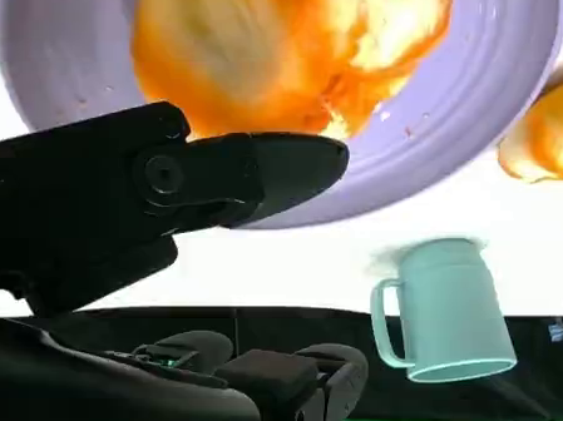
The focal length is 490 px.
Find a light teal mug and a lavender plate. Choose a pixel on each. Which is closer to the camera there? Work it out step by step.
Light teal mug: at (458, 340), depth ≈ 34.0 cm
Lavender plate: at (62, 26), depth ≈ 16.5 cm
Depths: 16.5 < 34.0
Closer to the camera: lavender plate
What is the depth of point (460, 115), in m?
0.219
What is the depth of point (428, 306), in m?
0.357
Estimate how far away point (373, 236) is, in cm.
35.5
